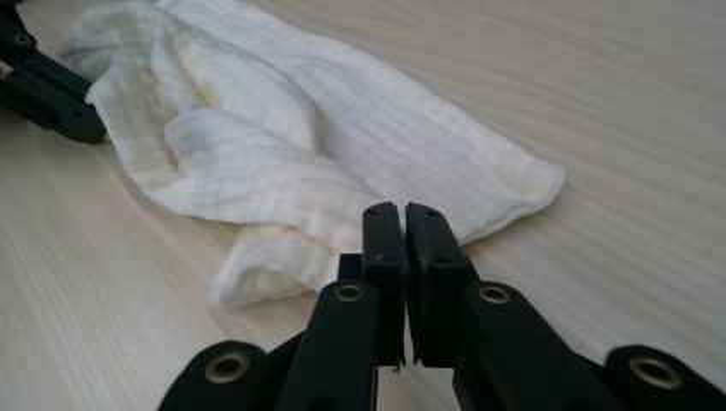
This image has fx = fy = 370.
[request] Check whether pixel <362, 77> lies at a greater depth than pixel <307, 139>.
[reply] yes
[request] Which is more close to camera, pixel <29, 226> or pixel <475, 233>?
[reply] pixel <475, 233>
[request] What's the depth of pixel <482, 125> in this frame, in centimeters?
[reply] about 17.9 cm
